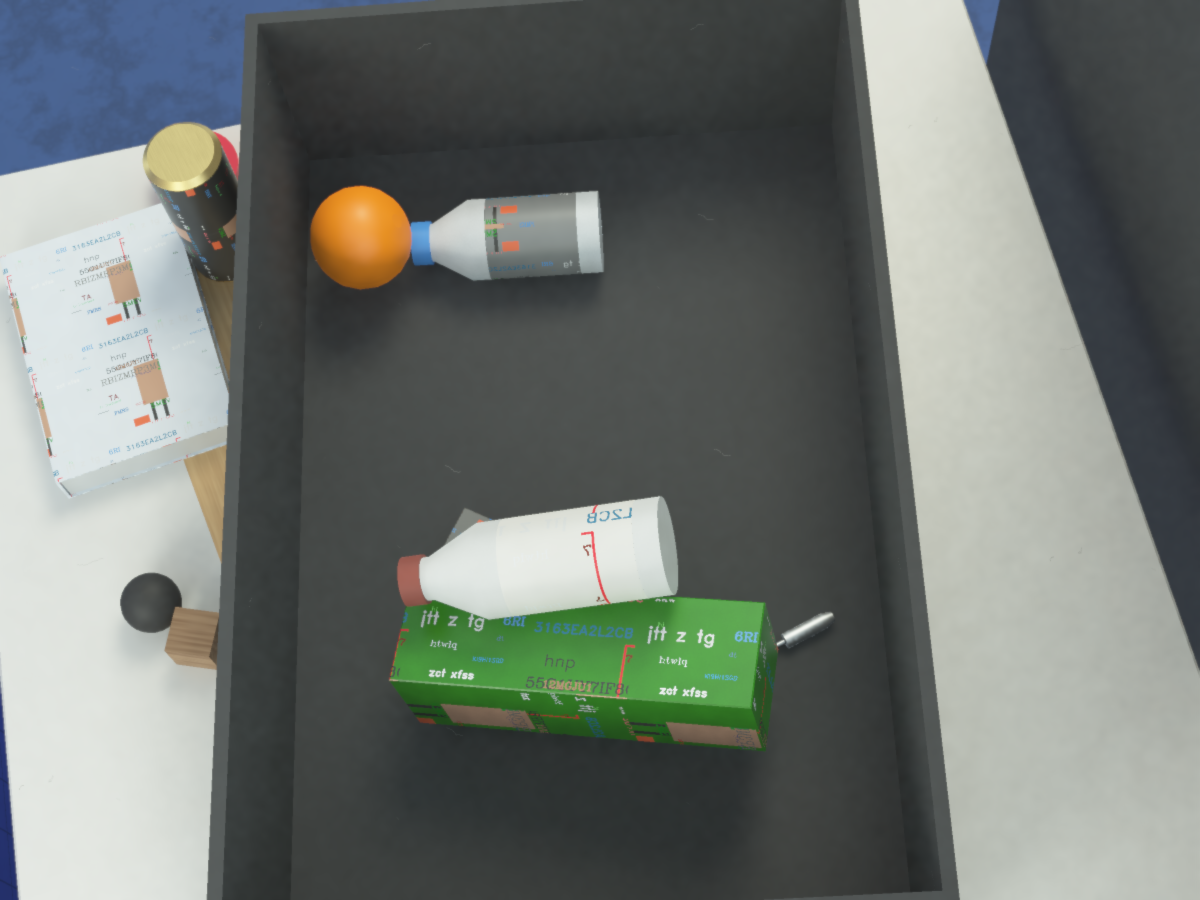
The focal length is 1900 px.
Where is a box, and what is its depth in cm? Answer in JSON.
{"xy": [596, 670], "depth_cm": 111.9}
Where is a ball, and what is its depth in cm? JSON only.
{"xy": [150, 602], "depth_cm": 123.4}
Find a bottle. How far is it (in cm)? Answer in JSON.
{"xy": [515, 237], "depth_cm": 130.4}
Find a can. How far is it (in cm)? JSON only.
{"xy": [196, 194], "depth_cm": 125.6}
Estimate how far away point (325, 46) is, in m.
1.274
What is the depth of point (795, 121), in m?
1.379
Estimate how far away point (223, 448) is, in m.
1.316
